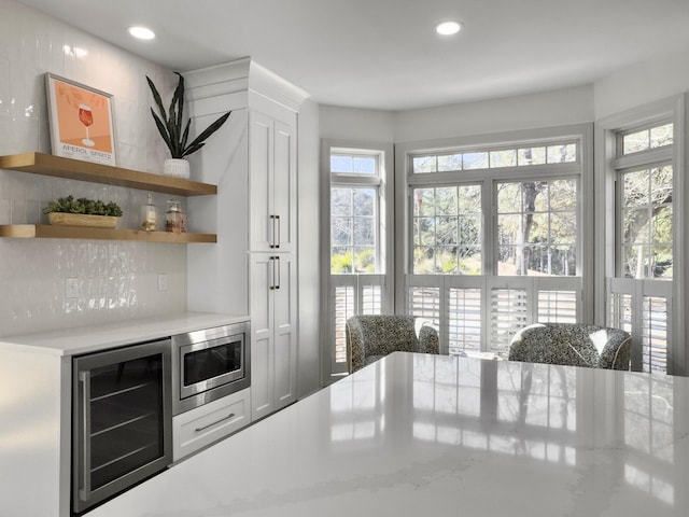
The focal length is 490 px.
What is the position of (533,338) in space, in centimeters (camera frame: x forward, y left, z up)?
(368, -141, -60)

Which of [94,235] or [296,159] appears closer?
[94,235]

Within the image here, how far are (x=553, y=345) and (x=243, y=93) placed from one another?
2890mm

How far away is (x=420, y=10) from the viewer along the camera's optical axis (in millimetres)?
2703

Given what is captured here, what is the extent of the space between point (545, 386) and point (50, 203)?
2.60 metres

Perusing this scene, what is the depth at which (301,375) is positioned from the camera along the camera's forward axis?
168 inches

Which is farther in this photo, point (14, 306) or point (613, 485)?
point (14, 306)

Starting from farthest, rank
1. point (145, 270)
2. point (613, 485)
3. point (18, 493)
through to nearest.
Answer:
point (145, 270) > point (18, 493) > point (613, 485)

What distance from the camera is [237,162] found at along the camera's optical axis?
3453 millimetres

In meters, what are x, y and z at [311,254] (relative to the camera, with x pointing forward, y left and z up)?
(4.39, 0.29, 0.03)

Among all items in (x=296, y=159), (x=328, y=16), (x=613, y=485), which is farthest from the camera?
(x=296, y=159)

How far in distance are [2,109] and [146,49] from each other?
1013mm

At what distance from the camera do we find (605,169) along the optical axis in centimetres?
386

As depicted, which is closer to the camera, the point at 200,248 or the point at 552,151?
the point at 200,248

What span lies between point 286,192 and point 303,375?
1594mm

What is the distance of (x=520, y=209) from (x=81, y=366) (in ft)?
11.8

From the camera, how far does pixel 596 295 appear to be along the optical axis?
393 cm

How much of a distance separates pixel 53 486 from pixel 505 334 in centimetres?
344

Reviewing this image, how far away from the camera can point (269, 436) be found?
3.32ft

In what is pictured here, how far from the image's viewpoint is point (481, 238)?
4.47m

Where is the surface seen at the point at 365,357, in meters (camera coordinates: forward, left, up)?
(3.91, -0.17, -0.78)

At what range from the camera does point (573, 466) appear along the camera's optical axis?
864mm

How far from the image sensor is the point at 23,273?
2549 mm
